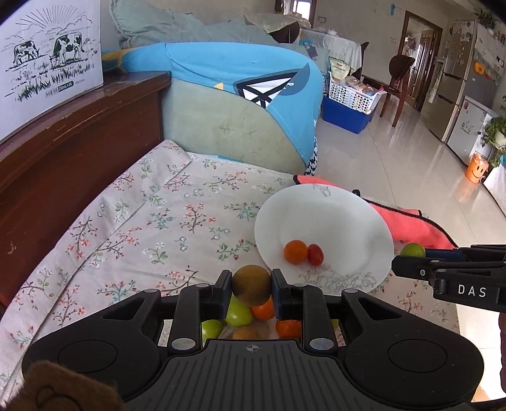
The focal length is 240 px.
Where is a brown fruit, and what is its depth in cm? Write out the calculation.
Position in the image: (252, 280)
Opposite edges: (251, 264), (251, 306)
Size in pixels = 306 - 264 = 42 px
Actual size: about 2.6 cm
Distance from the camera = focal length * actual size / size in pixels = 240 * 2.6 / 42 = 14.9 cm
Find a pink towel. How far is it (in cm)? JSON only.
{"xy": [408, 226], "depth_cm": 32.7}
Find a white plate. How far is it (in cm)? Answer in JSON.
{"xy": [329, 217], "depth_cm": 35.9}
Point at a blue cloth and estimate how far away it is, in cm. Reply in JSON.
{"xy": [222, 66], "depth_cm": 36.3}
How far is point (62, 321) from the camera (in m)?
0.195
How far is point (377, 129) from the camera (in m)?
1.876
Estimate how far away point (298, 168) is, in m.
0.477
